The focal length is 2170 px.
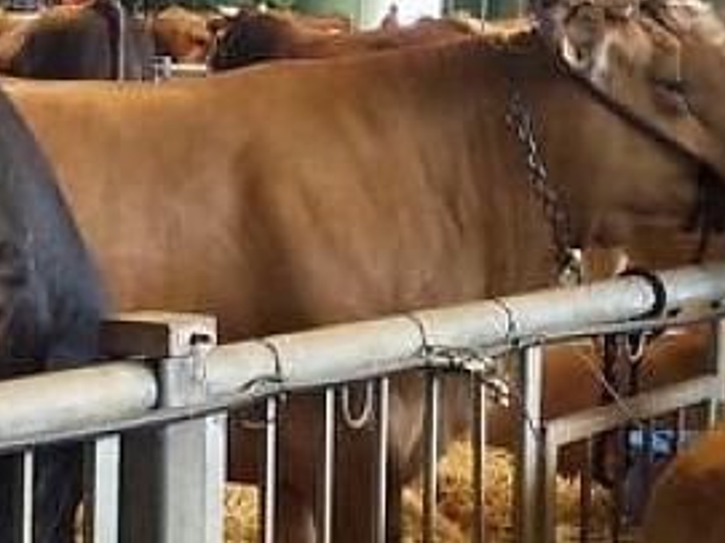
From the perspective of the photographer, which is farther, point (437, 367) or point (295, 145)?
point (295, 145)

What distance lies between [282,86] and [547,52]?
66cm

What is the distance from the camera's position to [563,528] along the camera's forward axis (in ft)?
17.5

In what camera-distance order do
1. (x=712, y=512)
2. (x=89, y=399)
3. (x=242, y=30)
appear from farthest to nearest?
(x=242, y=30)
(x=712, y=512)
(x=89, y=399)

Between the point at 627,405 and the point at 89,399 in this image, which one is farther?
the point at 627,405

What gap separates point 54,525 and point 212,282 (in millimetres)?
1279

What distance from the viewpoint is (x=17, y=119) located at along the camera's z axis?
3.90 metres

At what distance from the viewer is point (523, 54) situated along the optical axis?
5324 millimetres

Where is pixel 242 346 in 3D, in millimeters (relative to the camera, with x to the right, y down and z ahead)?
(-160, 99, 2889)

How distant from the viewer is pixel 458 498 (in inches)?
247

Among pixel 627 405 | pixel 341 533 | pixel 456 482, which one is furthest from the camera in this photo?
pixel 456 482

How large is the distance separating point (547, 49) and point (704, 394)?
129 centimetres

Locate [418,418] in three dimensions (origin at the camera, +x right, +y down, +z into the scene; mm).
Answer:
(124, 325, 4797)

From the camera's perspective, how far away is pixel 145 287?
4.81 meters

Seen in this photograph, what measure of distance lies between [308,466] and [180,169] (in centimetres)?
74

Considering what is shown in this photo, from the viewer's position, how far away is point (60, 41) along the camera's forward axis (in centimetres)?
1036

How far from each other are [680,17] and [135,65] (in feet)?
20.3

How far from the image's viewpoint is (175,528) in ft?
9.12

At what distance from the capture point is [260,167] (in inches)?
196

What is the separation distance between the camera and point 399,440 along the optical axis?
4686 mm

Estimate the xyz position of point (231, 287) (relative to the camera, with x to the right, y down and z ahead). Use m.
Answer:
(-0.29, 0.04, 4.88)

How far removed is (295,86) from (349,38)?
549 centimetres

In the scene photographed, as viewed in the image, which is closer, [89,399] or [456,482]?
[89,399]
